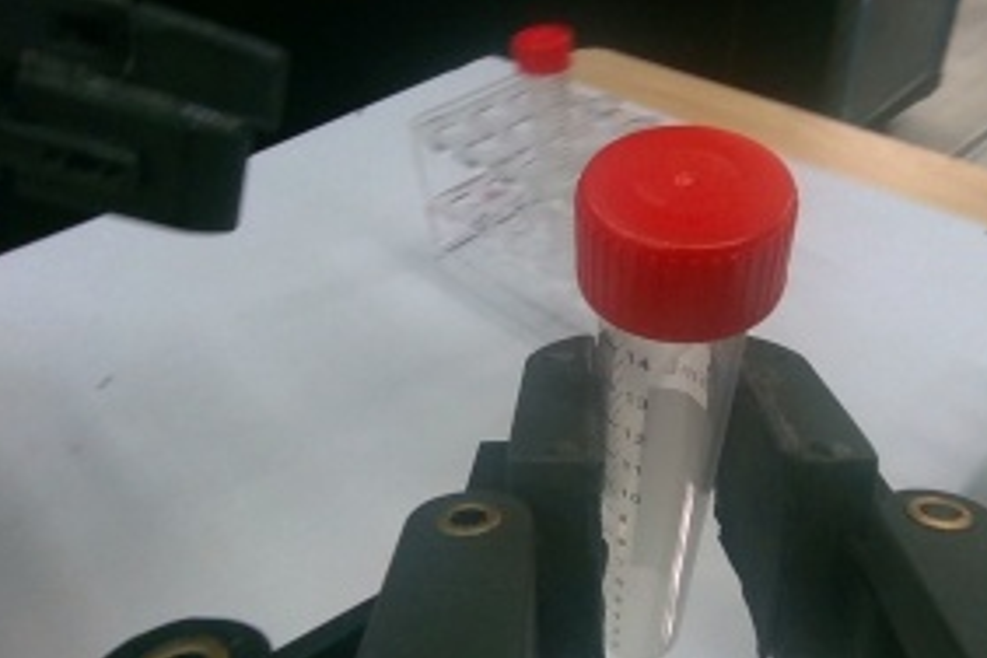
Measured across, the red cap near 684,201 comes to 17 millimetres.
